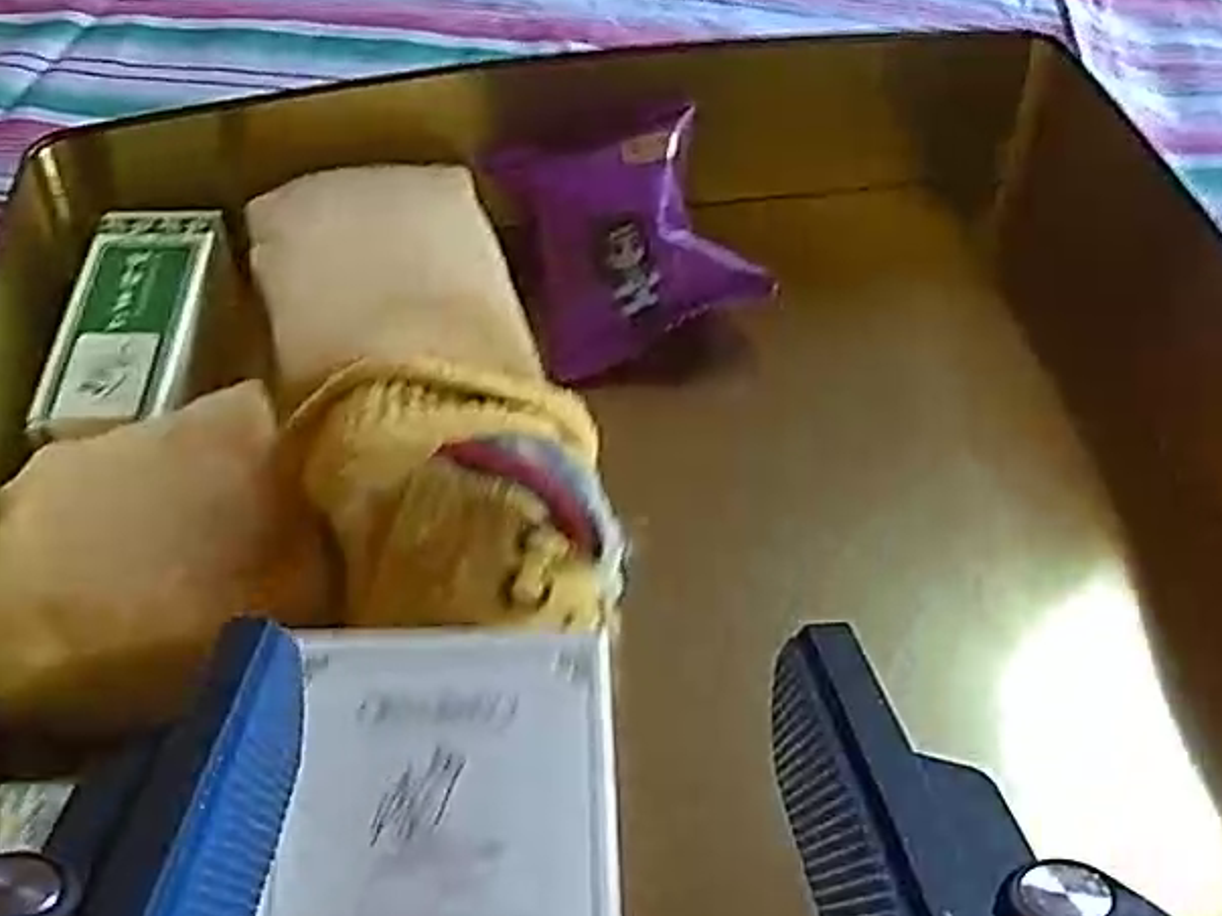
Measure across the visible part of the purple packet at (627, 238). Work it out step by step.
Actual span ~ 5.5 cm
Edge pixels: (588, 137), (668, 345)
Apparent span = sqrt((668 - 588)**2 + (345 - 137)**2) = 223 px
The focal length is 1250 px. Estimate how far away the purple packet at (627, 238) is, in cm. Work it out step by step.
Distance = focal length * actual span / apparent span = 1250 * 5.5 / 223 = 30.8 cm
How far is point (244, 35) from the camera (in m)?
0.43
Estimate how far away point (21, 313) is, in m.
0.27
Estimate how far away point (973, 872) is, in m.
0.08
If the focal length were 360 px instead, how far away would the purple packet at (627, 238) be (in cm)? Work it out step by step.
Distance = focal length * actual span / apparent span = 360 * 5.5 / 223 = 8.9 cm
